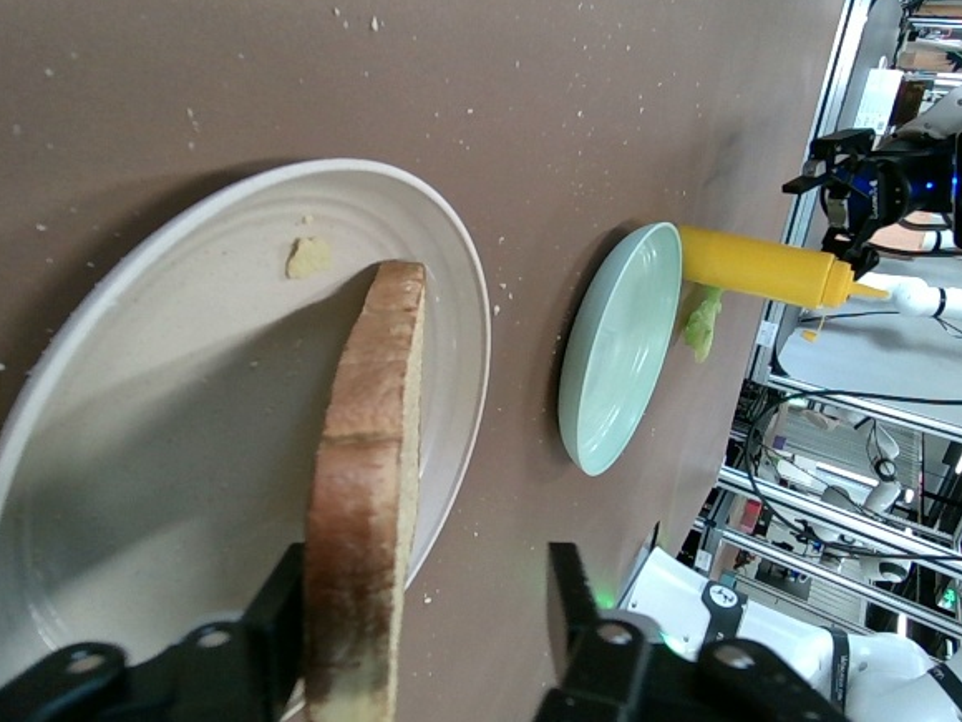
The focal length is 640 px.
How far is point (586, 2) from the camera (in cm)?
33.0
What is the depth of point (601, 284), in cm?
42.1
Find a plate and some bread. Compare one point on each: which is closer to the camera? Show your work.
Plate: pixel (626, 316), depth ≈ 50.9 cm
Bread: pixel (364, 488), depth ≈ 13.1 cm
Depths: 13.1 < 50.9
Closer to the camera: bread
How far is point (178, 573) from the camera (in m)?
0.193
